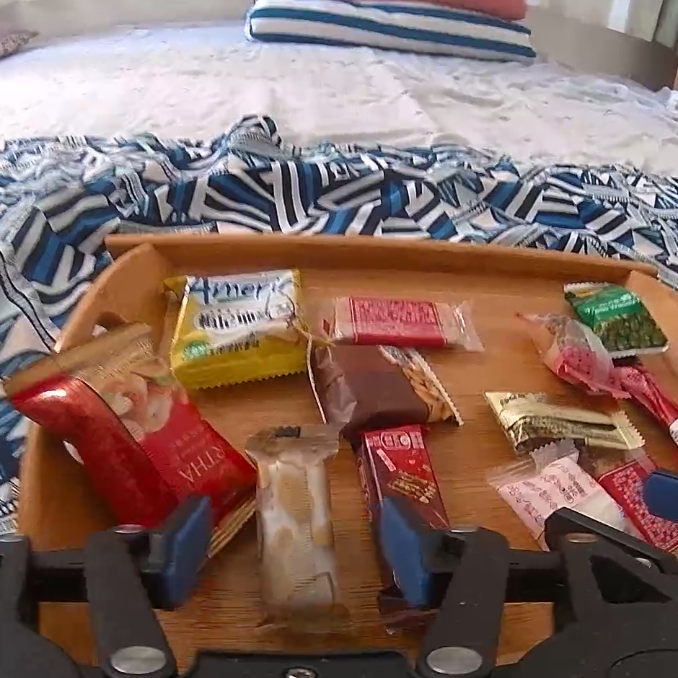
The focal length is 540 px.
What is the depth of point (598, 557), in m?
0.08
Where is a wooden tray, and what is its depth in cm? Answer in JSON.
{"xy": [376, 255], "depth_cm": 31.4}
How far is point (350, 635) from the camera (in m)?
0.16
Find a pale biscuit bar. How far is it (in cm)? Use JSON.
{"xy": [296, 518], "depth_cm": 17.1}
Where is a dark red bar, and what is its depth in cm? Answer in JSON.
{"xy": [404, 475], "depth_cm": 19.3}
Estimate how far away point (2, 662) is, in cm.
5.3
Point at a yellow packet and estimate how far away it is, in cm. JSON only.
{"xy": [239, 338], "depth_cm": 23.7}
